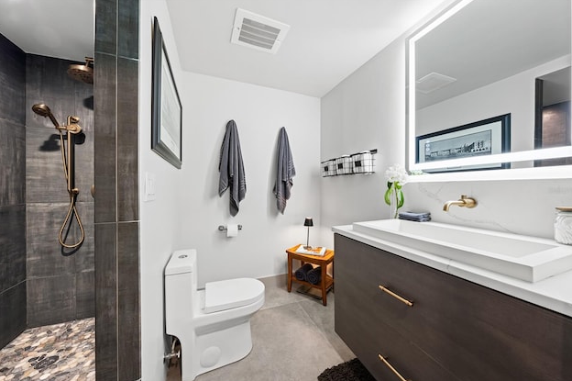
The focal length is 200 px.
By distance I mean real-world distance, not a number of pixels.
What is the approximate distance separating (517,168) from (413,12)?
1.21m

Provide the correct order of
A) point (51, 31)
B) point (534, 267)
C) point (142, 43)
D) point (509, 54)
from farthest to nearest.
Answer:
point (51, 31) > point (509, 54) > point (142, 43) > point (534, 267)

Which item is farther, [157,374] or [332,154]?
[332,154]

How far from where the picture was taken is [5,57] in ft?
4.26

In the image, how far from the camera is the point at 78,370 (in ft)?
3.88

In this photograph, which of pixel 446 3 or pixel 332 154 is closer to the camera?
pixel 446 3

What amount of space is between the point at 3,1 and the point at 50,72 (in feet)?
1.58

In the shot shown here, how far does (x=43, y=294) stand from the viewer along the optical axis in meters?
1.46

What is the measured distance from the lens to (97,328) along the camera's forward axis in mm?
748

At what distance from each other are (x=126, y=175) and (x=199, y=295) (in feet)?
3.69

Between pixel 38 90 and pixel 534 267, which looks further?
pixel 38 90

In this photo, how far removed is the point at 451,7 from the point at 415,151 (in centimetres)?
90

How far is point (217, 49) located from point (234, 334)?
2.26m

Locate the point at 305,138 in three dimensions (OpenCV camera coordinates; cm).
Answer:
(26, -68, 264)

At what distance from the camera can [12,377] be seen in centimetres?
113

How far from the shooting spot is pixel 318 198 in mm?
2728

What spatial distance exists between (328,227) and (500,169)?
1669mm

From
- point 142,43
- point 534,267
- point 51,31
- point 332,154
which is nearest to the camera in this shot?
point 534,267

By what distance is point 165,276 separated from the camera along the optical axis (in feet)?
3.99

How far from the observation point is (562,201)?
855 millimetres

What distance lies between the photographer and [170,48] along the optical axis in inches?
57.6

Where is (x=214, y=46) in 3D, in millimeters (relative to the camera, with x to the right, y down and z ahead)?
(-605, -1229, 1754)

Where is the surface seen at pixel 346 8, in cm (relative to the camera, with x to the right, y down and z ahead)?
(41, -122, 137)
